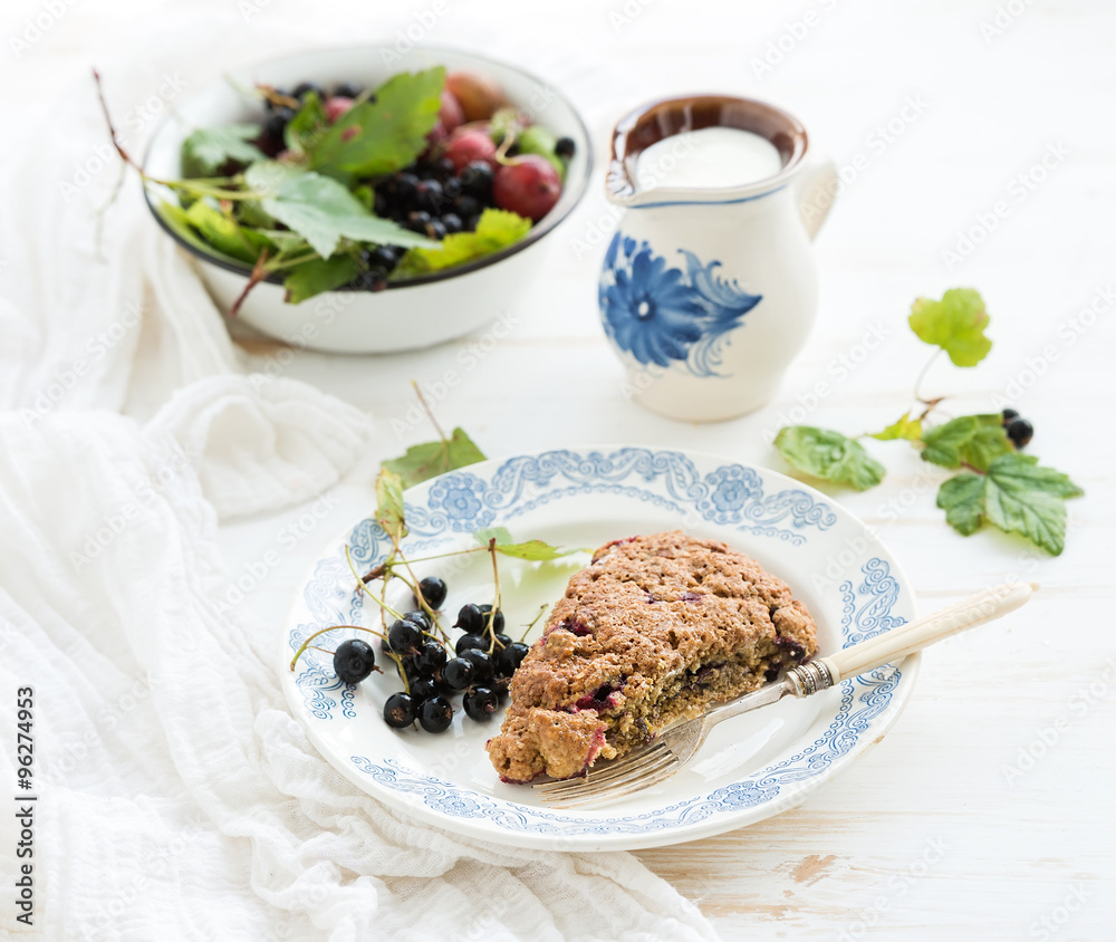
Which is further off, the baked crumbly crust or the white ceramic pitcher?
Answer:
the white ceramic pitcher
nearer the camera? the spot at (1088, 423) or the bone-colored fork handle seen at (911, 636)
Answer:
the bone-colored fork handle seen at (911, 636)
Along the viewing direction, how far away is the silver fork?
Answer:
0.539 m
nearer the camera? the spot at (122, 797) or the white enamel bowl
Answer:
the spot at (122, 797)
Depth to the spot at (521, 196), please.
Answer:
0.710 m
